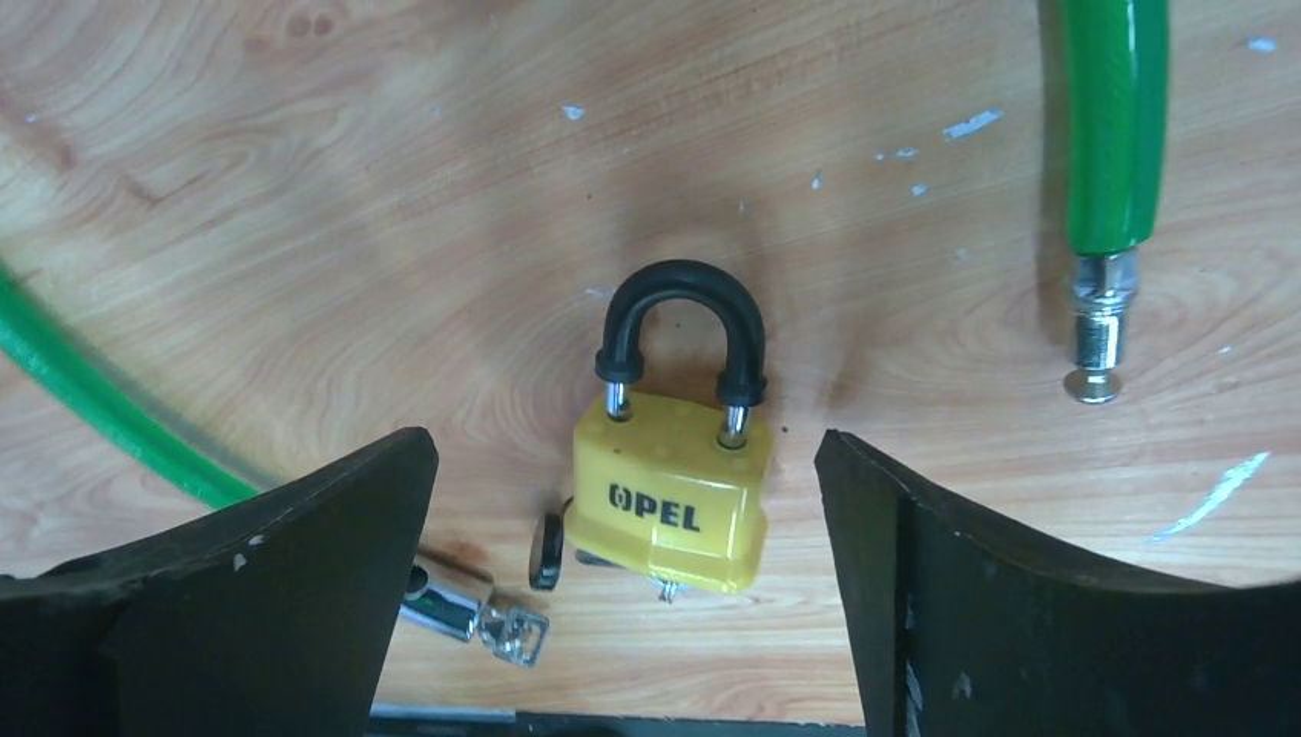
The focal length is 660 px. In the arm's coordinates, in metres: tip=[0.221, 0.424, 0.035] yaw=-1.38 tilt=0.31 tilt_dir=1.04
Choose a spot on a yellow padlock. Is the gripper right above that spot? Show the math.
Yellow padlock: pixel (671, 498)
Where the gripper would land: (617, 444)
Offset right in the picture ≈ 0.014 m
Offset up in the picture ≈ -0.006 m
Picture right, in the arm's axes = (cos(yaw), sin(yaw)) = (cos(-1.38), sin(-1.38)) = (0.190, -0.982)
Picture up, in the arm's axes = (-sin(yaw), cos(yaw)) = (0.982, 0.190)
Move = offset right * picture right + offset up * picture up = 0.014 * (0.190, -0.982) + (-0.006) * (0.982, 0.190) = (-0.003, -0.015) m
New position = tip + move = (0.221, 0.424) + (-0.003, -0.015) = (0.218, 0.409) m
Distance to move = sqrt((-0.003)^2 + (-0.015)^2) = 0.015 m
Lined up (within 0.02 m)? 0.015 < 0.02, so yes
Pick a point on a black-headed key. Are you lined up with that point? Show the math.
Black-headed key: pixel (546, 555)
Where the gripper would land: (617, 444)
Offset right in the picture ≈ -0.026 m
Offset up in the picture ≈ -0.060 m
Picture right, in the arm's axes = (cos(yaw), sin(yaw)) = (cos(-1.38), sin(-1.38)) = (0.190, -0.982)
Picture up, in the arm's axes = (-sin(yaw), cos(yaw)) = (0.982, 0.190)
Move = offset right * picture right + offset up * picture up = -0.026 * (0.190, -0.982) + (-0.060) * (0.982, 0.190) = (-0.064, 0.014) m
New position = tip + move = (0.221, 0.424) + (-0.064, 0.014) = (0.157, 0.438) m
Distance to move = sqrt((-0.064)^2 + 0.014^2) = 0.066 m
Lined up (within 0.02 m)? 0.066 >= 0.02, so no
